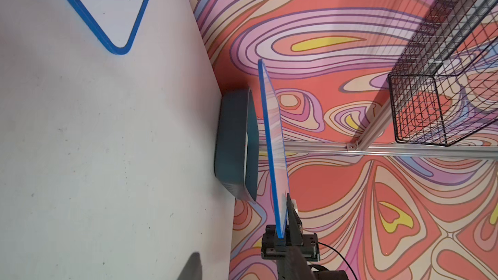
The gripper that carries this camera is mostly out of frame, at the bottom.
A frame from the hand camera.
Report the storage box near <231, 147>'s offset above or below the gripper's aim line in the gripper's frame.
down by 165 mm
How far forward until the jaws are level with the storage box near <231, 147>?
386 mm
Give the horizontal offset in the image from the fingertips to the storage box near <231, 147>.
left by 10 mm
